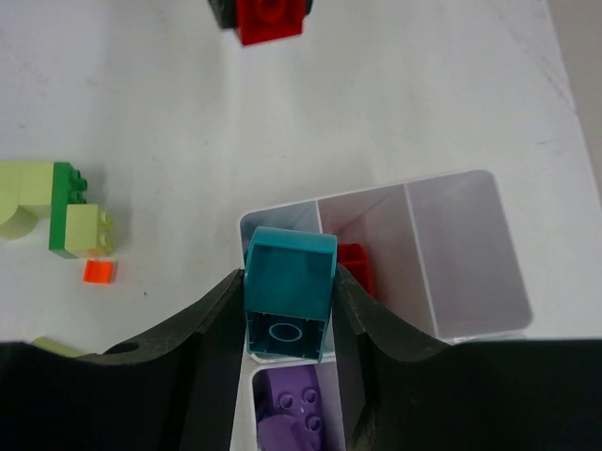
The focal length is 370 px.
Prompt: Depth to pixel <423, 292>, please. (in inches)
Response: That's 8.5 in.

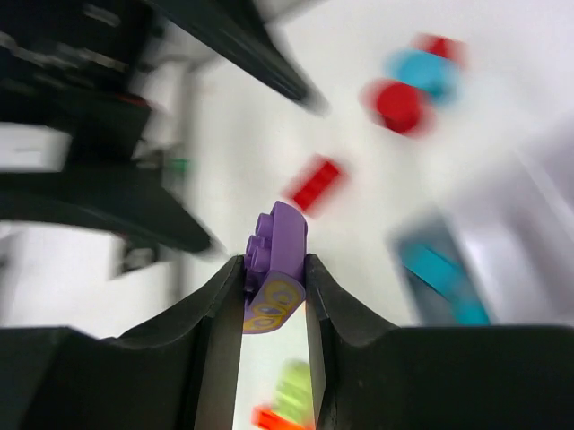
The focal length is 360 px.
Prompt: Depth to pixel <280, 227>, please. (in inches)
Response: That's 5.3 in.

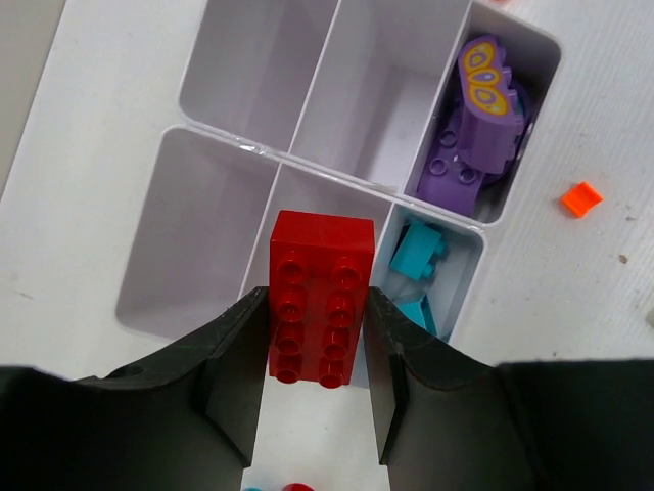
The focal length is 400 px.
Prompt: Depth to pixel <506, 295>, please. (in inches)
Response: That's 10.1 in.

